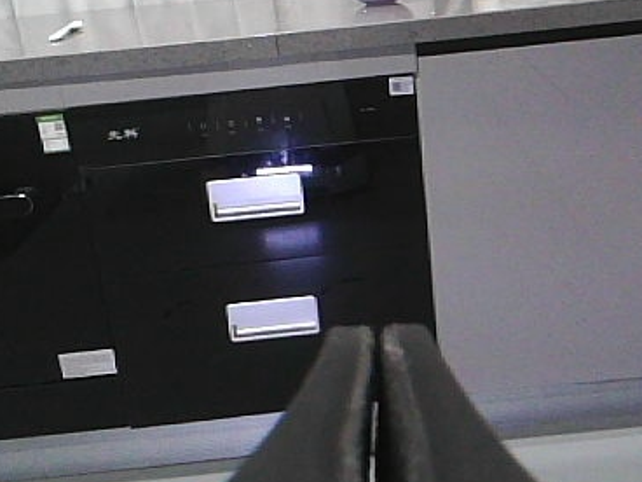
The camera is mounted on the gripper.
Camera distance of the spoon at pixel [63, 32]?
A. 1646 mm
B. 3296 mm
A
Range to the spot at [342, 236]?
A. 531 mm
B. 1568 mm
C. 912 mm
B
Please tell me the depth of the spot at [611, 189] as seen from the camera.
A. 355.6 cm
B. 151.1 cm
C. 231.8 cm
B
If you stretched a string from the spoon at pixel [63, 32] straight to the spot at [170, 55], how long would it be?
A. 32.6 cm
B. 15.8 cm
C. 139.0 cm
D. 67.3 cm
A
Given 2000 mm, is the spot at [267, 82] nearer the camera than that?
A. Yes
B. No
A
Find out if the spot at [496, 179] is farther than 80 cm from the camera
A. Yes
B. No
A
